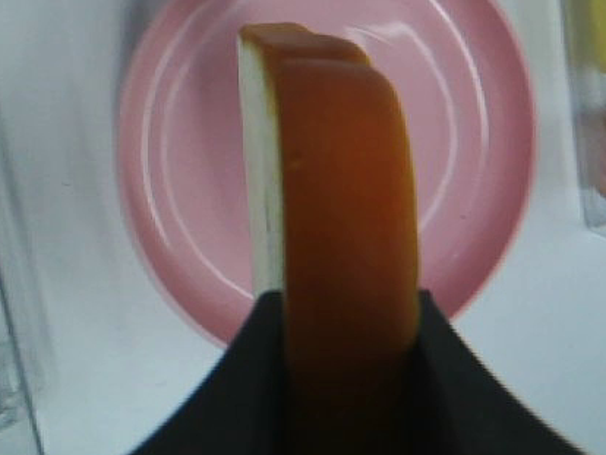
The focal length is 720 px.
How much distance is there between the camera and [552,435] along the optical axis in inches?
3.09

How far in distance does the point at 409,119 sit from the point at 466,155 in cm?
3.7

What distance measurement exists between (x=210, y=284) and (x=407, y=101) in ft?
0.439

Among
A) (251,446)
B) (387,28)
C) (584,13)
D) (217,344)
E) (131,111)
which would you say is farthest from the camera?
(584,13)

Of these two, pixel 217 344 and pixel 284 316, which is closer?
pixel 284 316

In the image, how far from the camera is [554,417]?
1.430 ft

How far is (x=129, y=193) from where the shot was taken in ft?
0.999

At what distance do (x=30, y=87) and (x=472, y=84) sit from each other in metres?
0.210

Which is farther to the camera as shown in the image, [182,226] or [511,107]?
[511,107]

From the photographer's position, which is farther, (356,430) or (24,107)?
(24,107)

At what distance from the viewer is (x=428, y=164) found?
371 mm

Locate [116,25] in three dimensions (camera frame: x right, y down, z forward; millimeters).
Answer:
(-82, -89, 315)

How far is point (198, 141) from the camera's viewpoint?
329 millimetres

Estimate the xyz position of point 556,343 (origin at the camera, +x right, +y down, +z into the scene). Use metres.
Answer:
(0.149, 0.068, 0.429)

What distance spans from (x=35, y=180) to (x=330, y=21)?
152 millimetres

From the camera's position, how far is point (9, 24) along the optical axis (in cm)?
30.1

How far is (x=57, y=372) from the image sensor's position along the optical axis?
33.0cm

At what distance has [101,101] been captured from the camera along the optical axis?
0.318 meters

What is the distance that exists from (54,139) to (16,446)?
0.132m

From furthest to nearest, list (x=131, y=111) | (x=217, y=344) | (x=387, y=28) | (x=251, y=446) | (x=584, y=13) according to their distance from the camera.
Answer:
(x=584, y=13) > (x=387, y=28) > (x=217, y=344) > (x=131, y=111) > (x=251, y=446)

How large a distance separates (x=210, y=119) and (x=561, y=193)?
0.696ft

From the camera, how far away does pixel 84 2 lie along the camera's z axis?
30.9cm

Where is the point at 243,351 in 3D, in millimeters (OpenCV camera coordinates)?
(-8, 16, 98)
